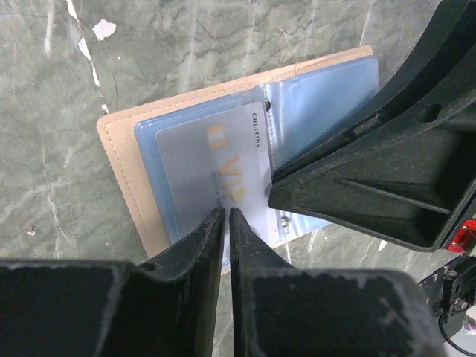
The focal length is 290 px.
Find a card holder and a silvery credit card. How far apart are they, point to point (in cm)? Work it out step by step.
Card holder: at (182, 143), depth ≈ 13.7 cm
Silvery credit card: at (213, 155), depth ≈ 14.4 cm
Offset in the image plane ≈ 1.5 cm
Depth offset = 14.4 - 13.7 = 0.7 cm
Total distance = √(offset in the image plane² + depth offset²) = √(1.5² + 0.7²) = 1.7 cm
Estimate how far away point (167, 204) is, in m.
0.145
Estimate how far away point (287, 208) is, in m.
0.150
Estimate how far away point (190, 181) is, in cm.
14.5
